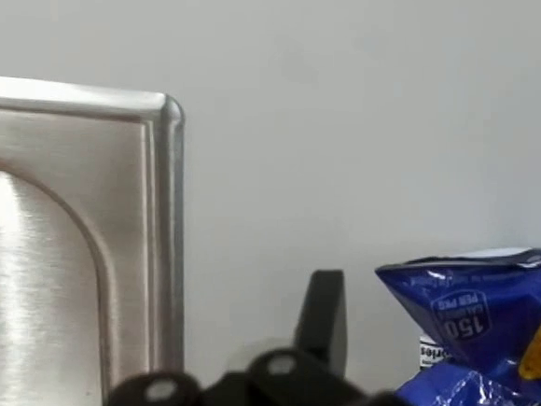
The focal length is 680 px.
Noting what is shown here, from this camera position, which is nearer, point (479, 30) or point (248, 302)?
point (479, 30)

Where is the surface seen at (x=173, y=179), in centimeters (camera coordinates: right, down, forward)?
(-3.6, -0.9, 27.7)

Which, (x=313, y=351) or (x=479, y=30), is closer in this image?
(x=313, y=351)

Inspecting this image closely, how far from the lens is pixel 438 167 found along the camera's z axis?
10.15 inches

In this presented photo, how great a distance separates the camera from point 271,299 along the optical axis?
28.6 centimetres

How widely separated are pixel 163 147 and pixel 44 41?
0.055 metres

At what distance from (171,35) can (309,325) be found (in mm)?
161

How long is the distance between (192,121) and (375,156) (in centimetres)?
7.0

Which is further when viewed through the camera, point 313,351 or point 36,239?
point 36,239

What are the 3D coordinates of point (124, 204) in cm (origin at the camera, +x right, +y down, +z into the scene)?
(-5.5, 0.1, 28.2)

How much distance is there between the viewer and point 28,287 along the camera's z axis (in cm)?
30.4

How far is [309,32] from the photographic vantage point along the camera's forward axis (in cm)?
25.2

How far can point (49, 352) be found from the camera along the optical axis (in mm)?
312

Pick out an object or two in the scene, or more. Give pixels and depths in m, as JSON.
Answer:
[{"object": "sink", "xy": [127, 197], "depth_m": 0.281}]

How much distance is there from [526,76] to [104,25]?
6.10 inches

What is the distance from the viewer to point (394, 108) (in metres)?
0.255

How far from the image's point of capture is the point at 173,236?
284 mm

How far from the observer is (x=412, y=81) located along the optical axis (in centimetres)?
25.0
